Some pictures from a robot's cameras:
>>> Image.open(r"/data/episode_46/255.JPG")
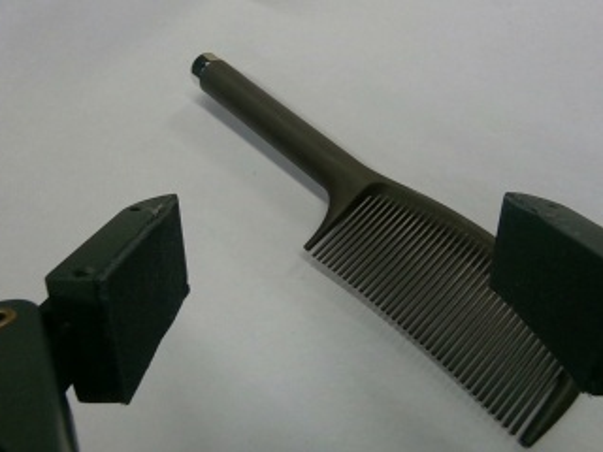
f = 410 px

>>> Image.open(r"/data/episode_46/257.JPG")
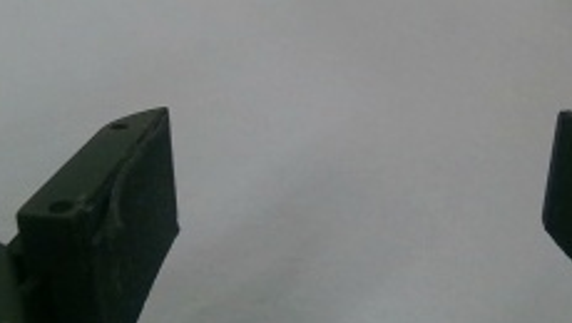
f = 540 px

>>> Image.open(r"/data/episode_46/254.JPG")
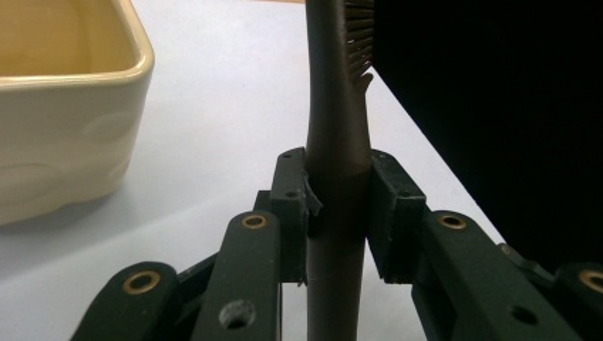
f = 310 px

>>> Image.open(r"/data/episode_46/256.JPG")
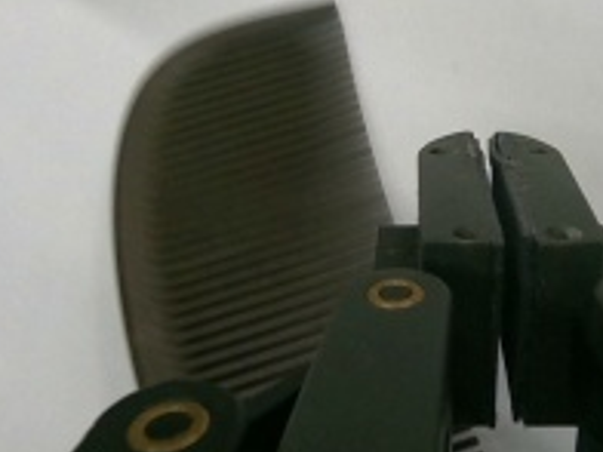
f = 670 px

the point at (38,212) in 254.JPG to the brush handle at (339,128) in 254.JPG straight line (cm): 16.7
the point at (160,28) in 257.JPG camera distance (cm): 20.3
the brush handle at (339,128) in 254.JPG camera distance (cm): 8.6
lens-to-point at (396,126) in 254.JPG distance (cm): 41.4
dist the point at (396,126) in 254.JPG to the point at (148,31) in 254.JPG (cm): 30.5
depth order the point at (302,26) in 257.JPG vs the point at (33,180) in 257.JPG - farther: point at (302,26) in 257.JPG
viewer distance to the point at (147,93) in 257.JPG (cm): 18.7
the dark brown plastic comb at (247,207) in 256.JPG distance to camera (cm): 13.4
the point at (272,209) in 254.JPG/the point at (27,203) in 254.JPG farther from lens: point at (27,203) in 254.JPG
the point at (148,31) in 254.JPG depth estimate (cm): 27.0
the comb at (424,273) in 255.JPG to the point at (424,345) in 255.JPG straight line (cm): 2.7
